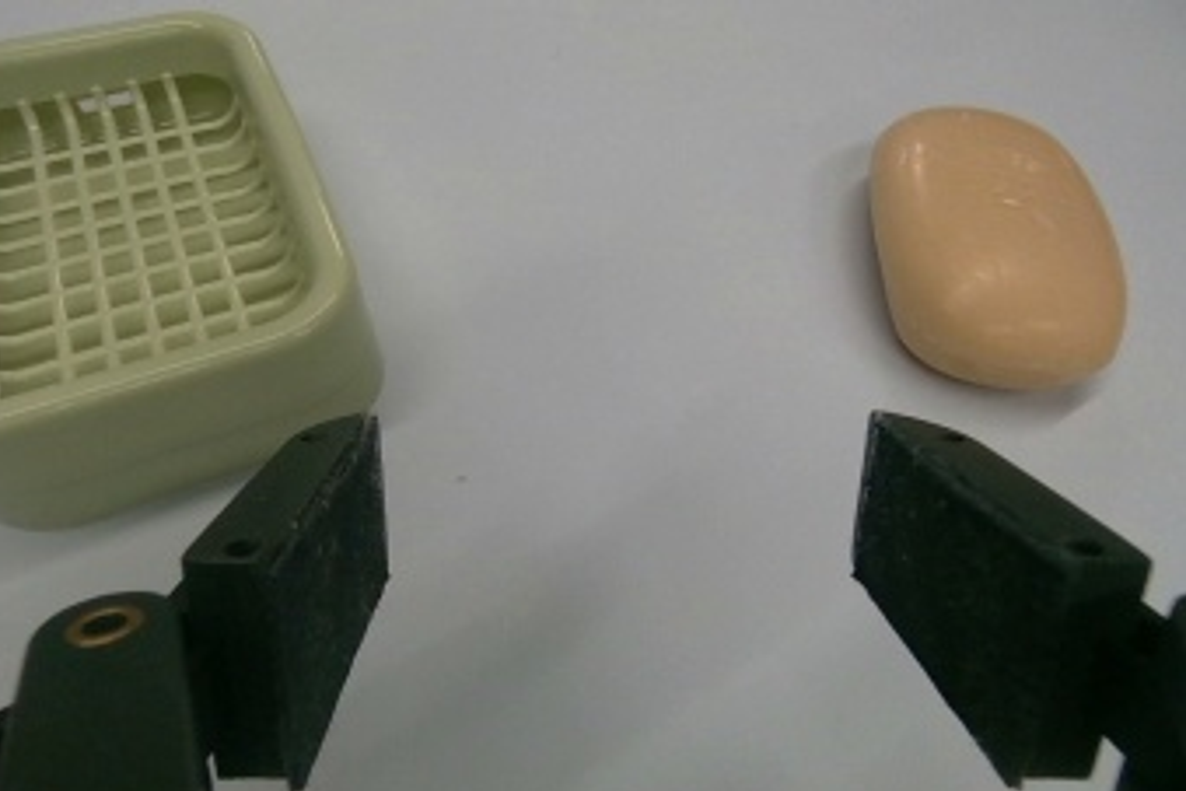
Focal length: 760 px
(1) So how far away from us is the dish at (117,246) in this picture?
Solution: about 6.7 inches
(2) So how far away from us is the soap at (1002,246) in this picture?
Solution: about 6.9 inches
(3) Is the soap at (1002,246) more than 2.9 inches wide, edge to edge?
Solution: no
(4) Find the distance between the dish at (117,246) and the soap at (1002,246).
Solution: about 8.0 inches
